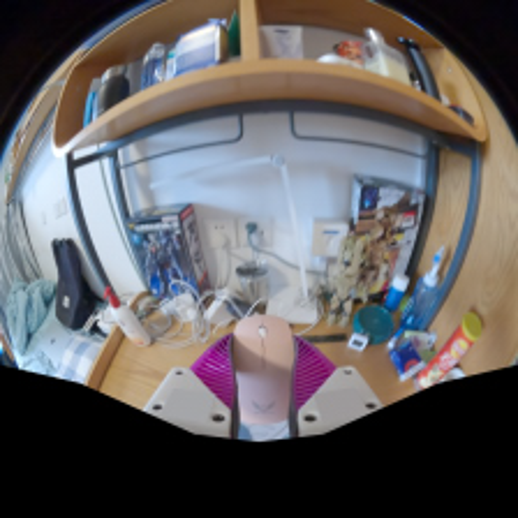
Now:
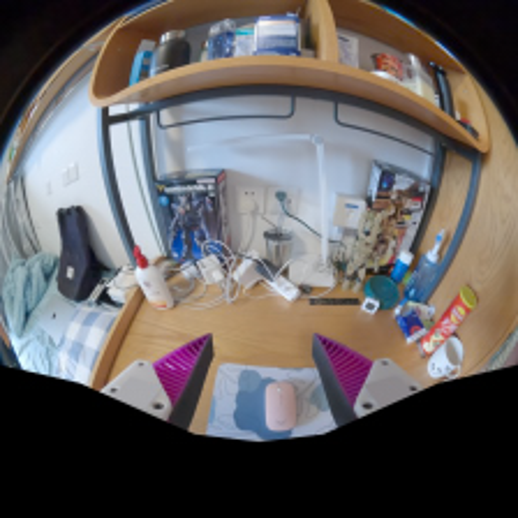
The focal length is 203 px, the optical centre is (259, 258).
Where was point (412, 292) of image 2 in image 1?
[410, 320]
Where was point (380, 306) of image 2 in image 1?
[369, 342]
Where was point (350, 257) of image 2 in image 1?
[333, 290]
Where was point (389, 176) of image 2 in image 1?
[372, 192]
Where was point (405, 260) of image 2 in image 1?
[399, 286]
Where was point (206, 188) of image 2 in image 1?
[172, 226]
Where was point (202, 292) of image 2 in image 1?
[178, 330]
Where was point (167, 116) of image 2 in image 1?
[134, 152]
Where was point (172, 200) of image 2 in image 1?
[143, 238]
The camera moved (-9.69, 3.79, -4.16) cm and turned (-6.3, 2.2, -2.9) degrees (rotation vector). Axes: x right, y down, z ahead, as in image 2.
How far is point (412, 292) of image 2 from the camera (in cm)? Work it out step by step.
Match in image 1: (410, 320)
Lens distortion: too large to triangulate
Depth by eye: about 51.4 cm
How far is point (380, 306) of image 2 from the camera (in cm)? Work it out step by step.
Match in image 1: (369, 342)
Lens distortion: too large to triangulate
Depth by eye: about 51.0 cm
